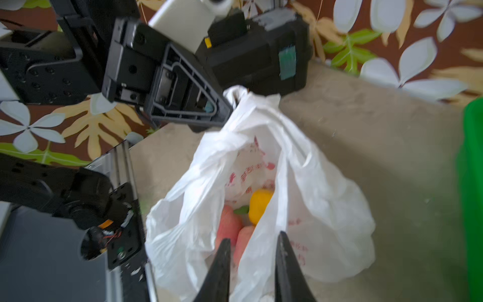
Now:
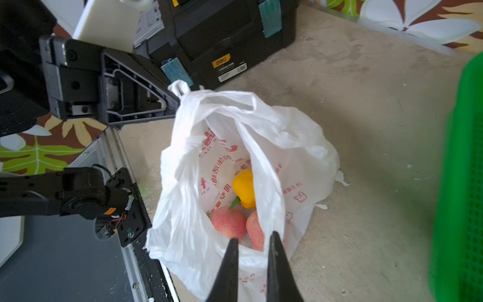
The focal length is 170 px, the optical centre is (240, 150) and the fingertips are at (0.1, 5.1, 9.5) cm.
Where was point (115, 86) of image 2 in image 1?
[169, 80]
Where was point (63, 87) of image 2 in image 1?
[120, 68]
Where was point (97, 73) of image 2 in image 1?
[157, 63]
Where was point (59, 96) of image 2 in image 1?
[114, 76]
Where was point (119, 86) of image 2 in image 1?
[173, 81]
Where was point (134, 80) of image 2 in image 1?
[191, 78]
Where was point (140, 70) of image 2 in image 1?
[200, 69]
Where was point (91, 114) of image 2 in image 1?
[137, 103]
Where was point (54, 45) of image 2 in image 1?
[127, 26]
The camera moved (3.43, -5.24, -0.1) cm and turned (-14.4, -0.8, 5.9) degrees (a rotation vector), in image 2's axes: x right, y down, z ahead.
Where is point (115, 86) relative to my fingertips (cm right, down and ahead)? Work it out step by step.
Match in image 1: (169, 80)
Lens distortion: small
With the camera's turn undone = (169, 80) rotated by (14.4, 0.8, -5.9) degrees = (151, 33)
Shift in y = 33 − 86 = -53 px
Pixels from centre = 33 − 150 = -117 px
Depth = (focal length × move down − pixels from centre × move ahead) / shift = (170 × (-5.24) − (-117) × (-0.1)) / (-53) = (-890.8 − 11.7) / (-53) = -902.5 / (-53) = 17.0 cm
Right of the camera ≈ -12.6 cm
Down from the camera ≈ -6.0 cm
Offset = (right, down, depth) − fingertips = (-12.6, -6.0, 17.0) − (0.1, 5.1, 9.5) = (-12.7, -11.1, 7.5) cm
Between the fingers? no
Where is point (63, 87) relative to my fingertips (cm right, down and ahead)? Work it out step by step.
Match in image 1: (120, 68)
Lens distortion: small
With the camera's turn undone = (120, 68) rotated by (14.4, 0.8, -5.9) degrees = (93, 24)
Shift in y = 24 − 87 = -63 px
Pixels from centre = 24 − 150 = -126 px
Depth = (focal length × move down − pixels from centre × move ahead) / shift = (170 × (-5.24) − (-126) × (-0.1)) / (-63) = (-890.8 − 12.6) / (-63) = -903.4 / (-63) = 14.3 cm
Right of the camera ≈ -15.0 cm
Down from the camera ≈ -4.9 cm
Offset = (right, down, depth) − fingertips = (-15.0, -4.9, 14.3) − (0.1, 5.1, 9.5) = (-15.1, -10.0, 4.8) cm
Between the fingers? no
